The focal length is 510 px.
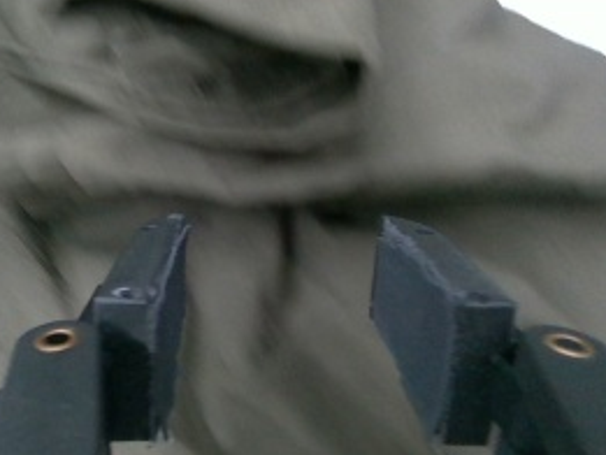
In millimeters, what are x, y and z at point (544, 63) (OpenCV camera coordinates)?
(99, -68, 223)

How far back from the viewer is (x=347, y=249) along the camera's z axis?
0.18m

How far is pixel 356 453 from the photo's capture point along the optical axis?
0.13 m

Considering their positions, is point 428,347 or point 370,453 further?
point 370,453

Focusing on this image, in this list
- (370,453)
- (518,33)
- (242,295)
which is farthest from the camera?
(518,33)

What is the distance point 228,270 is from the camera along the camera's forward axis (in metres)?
0.17

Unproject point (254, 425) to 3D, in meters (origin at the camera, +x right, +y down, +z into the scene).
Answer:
(-0.013, 0.054, 0.137)

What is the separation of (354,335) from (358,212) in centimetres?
4.9

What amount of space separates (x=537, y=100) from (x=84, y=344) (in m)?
0.20

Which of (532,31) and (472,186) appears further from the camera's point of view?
(532,31)

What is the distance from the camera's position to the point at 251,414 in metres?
0.14

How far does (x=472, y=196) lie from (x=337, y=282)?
5.9 cm

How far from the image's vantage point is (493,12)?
0.784 feet

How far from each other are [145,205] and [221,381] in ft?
0.23

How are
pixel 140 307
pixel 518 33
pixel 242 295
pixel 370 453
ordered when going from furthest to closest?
pixel 518 33, pixel 242 295, pixel 370 453, pixel 140 307

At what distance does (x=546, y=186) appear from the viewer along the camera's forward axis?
0.621ft

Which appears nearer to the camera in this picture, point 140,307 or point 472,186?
point 140,307

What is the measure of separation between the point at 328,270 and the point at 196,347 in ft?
0.17

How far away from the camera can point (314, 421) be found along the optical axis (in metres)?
0.14

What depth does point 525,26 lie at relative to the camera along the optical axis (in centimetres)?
23.6

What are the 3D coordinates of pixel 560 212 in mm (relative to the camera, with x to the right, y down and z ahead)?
(88, -5, 188)

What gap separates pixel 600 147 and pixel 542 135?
0.063 ft

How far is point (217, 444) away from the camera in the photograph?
0.443 ft
